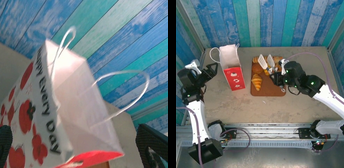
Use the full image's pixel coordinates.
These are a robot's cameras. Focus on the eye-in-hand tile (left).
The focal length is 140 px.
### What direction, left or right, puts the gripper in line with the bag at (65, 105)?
left

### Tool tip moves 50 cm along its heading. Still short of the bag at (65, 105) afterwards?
no

